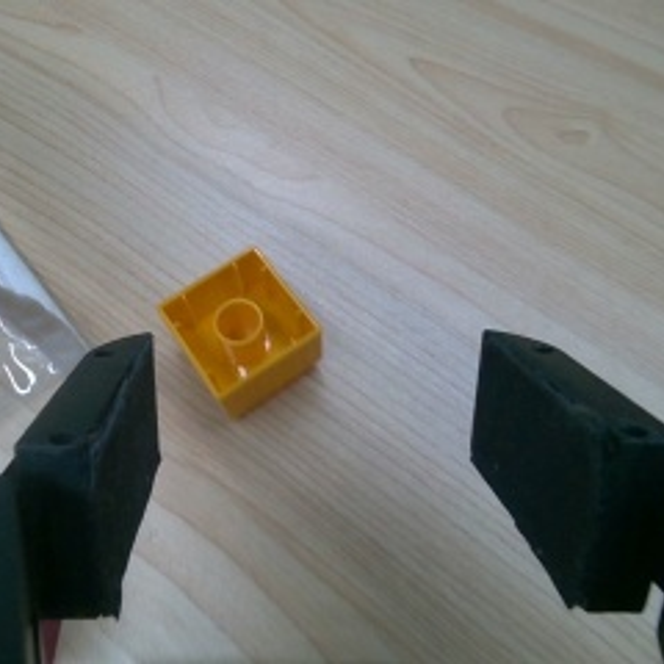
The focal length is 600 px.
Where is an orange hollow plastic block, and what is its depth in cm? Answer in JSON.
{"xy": [242, 325], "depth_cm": 16.1}
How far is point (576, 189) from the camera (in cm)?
18.7
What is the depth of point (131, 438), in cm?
8.3
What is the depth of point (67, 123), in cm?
21.9
